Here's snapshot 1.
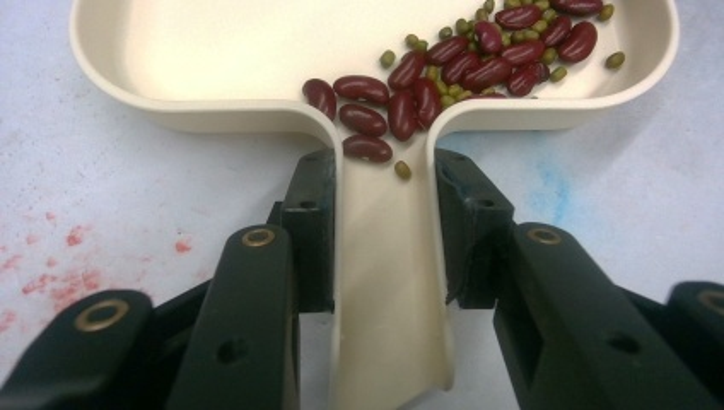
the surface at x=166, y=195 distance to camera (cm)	11.3
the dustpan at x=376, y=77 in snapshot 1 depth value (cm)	11.2
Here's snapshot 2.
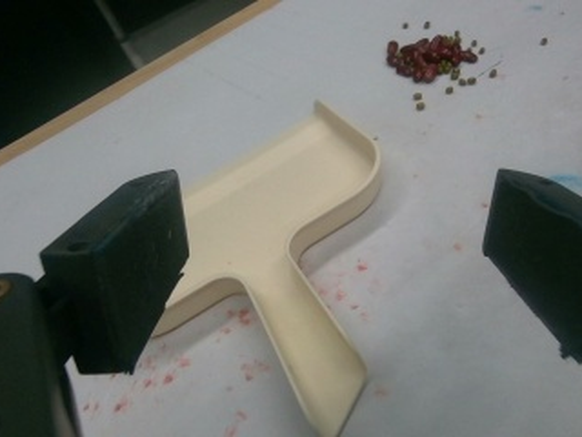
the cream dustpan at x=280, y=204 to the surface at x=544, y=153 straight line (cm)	14.6
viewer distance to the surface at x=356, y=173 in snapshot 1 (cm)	10.2
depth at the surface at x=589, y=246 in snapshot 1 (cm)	11.1
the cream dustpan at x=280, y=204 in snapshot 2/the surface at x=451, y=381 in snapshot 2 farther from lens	cream dustpan at x=280, y=204 in snapshot 2
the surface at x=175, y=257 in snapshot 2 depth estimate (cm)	9.6
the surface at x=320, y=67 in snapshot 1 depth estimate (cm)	11.2
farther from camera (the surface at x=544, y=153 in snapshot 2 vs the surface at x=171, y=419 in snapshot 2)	surface at x=544, y=153 in snapshot 2
